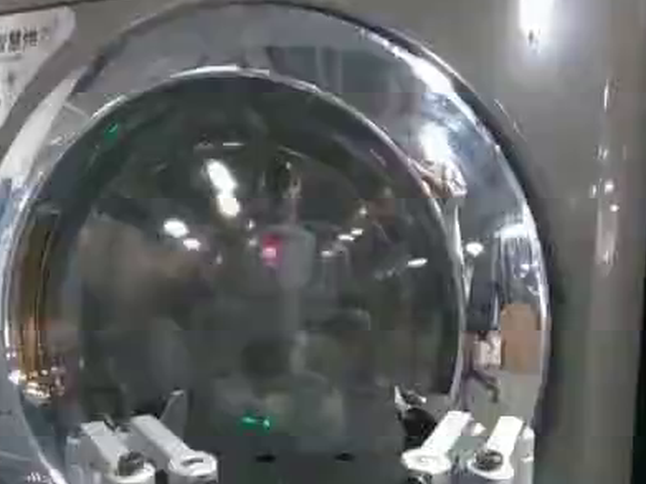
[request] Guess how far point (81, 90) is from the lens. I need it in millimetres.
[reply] 541 millimetres.
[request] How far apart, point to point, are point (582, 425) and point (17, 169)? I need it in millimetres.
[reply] 589 millimetres.
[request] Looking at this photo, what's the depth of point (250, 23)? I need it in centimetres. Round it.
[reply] 53 centimetres.
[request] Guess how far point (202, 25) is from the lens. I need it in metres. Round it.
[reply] 0.53 metres.
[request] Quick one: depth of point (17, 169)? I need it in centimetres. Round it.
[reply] 54 centimetres.
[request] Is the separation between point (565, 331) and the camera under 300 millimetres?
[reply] No.
